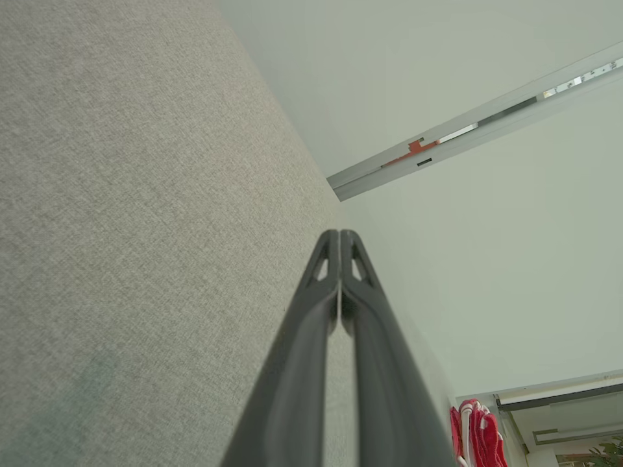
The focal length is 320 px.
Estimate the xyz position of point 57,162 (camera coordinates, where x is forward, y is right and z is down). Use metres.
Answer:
(0.157, -0.125, -0.035)

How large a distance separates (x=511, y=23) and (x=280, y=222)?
0.593 metres

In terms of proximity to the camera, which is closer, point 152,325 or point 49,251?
point 49,251

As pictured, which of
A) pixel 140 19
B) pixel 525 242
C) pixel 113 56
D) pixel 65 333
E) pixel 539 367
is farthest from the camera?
pixel 539 367

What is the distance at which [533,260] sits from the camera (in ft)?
2.591

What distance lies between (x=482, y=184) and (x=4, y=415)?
0.804 m

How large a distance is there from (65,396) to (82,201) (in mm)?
90

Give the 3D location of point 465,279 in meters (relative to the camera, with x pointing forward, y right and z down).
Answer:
(0.869, 0.431, 0.130)

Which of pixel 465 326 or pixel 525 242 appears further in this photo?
pixel 465 326

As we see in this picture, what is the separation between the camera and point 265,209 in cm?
28.6

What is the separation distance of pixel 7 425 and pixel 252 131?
27.1cm

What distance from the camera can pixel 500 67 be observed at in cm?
58.0

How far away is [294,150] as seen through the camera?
39.1 centimetres

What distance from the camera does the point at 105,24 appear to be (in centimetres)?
20.8

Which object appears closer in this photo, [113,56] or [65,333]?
[65,333]

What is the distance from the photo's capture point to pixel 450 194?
2.437 feet

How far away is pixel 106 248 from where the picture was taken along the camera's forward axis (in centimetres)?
16.4

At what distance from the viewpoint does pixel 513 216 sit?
0.737 m

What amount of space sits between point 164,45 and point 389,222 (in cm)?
66.8

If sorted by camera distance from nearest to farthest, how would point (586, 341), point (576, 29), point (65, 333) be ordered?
1. point (65, 333)
2. point (576, 29)
3. point (586, 341)

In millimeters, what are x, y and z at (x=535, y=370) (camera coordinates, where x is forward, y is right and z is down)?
(1011, 741, 457)

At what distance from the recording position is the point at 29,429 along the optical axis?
12.2cm

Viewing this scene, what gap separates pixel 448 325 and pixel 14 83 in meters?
1.073
